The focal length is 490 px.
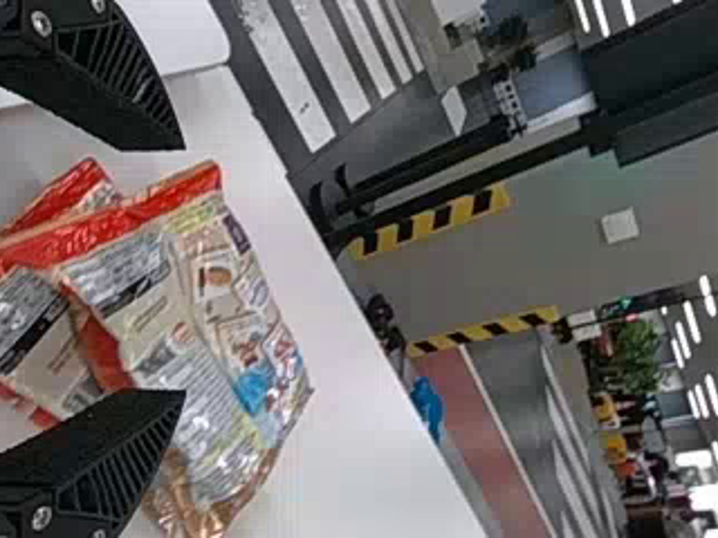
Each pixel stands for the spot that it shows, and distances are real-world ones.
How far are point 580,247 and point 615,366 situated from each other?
8.778m

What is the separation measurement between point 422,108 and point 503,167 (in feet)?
13.085

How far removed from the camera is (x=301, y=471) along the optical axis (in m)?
0.482

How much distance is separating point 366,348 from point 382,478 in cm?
17.3

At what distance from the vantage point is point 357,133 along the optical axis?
3105mm

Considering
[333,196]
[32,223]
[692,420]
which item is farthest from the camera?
[692,420]

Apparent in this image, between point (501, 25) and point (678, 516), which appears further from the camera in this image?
point (501, 25)

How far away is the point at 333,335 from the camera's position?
2.052ft

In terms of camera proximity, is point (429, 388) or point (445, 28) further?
point (445, 28)

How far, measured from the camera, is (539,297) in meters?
2.267

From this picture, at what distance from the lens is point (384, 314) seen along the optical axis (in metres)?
2.391

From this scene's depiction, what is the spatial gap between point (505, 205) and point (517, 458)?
8.799 ft

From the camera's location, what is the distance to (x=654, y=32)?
1.210 meters

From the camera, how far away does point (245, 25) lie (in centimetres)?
221.1

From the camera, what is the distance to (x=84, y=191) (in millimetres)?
321

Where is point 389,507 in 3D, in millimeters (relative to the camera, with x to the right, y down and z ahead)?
(37, 297, 605)

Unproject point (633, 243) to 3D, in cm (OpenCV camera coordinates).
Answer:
(115.6, -10.9, 205.0)

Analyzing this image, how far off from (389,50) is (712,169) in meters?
3.291

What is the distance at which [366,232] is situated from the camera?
1453 mm

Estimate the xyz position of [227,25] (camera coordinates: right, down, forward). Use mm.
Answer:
(-561, -1041, 2060)

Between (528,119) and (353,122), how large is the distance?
11.573 metres

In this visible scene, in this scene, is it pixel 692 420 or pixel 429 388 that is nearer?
pixel 429 388

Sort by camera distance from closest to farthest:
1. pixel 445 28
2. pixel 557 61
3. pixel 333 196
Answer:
pixel 333 196, pixel 445 28, pixel 557 61
